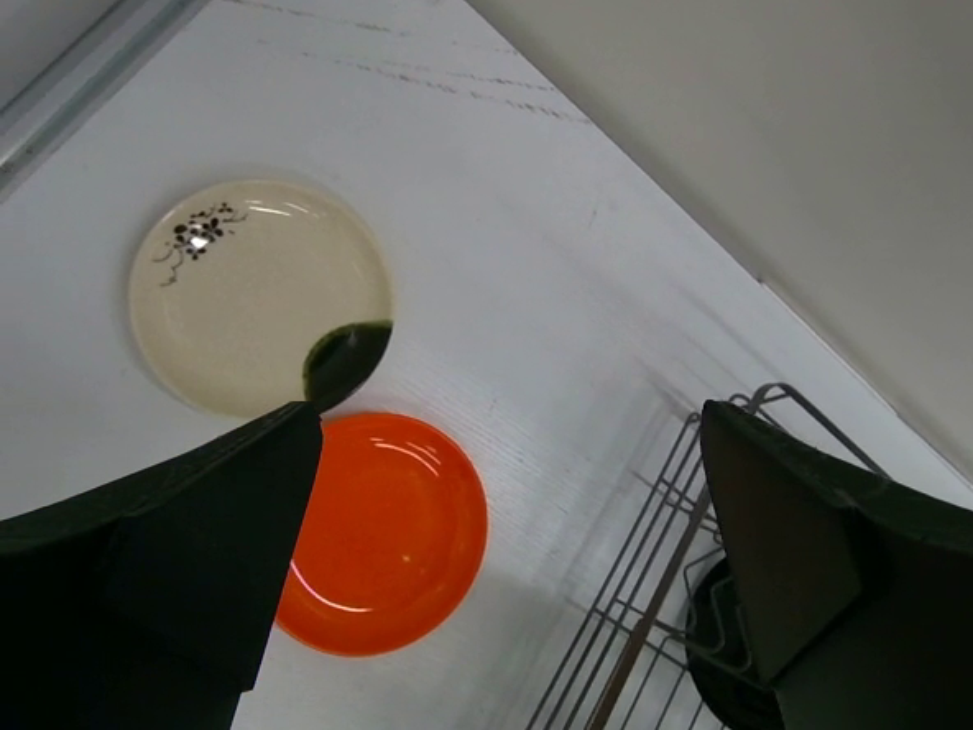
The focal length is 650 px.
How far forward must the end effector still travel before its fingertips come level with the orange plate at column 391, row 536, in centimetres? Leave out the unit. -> 8.6
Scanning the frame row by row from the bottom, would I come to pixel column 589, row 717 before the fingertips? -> yes
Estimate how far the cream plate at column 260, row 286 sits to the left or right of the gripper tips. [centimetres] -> 16.3 to the left
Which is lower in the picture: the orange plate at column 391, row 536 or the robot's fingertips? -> the orange plate at column 391, row 536
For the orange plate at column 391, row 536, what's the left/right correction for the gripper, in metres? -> 0.085 to the left
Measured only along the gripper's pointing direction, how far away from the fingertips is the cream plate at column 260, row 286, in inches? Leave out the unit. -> 7.9
